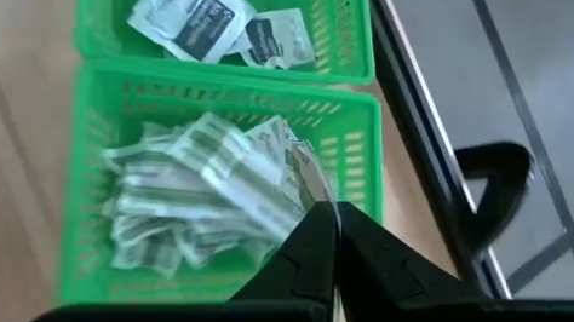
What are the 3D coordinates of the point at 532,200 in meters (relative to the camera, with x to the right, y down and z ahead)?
(1.039, 0.167, 1.621)

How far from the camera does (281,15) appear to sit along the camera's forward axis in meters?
0.260

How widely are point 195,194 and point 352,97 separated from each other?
0.098m

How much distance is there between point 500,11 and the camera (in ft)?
5.531

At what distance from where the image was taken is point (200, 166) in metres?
0.195

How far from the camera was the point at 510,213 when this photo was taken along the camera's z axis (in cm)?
26.9

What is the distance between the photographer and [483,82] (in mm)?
1588

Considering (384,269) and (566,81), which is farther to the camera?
(566,81)

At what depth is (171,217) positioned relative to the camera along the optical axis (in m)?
0.204

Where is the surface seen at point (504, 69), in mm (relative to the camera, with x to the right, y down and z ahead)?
(945, -397, 1649)

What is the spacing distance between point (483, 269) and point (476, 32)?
1606mm

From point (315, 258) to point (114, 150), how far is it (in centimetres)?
16.3

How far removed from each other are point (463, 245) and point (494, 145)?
0.090 meters

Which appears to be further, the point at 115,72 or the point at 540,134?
the point at 540,134

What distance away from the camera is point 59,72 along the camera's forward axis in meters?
0.213

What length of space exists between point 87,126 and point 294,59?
13.7cm

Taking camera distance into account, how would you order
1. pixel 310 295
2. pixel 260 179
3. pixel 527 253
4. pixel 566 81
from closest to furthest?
pixel 310 295, pixel 260 179, pixel 527 253, pixel 566 81

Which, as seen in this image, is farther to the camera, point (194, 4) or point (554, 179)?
point (554, 179)

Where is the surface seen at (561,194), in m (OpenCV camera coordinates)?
(1.225, 0.149, 1.701)

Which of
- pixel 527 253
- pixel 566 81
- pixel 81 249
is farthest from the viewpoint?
pixel 566 81

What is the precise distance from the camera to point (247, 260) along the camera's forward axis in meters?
0.236

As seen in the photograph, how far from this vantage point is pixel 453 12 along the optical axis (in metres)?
1.566

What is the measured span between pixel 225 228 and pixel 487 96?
65.37 inches
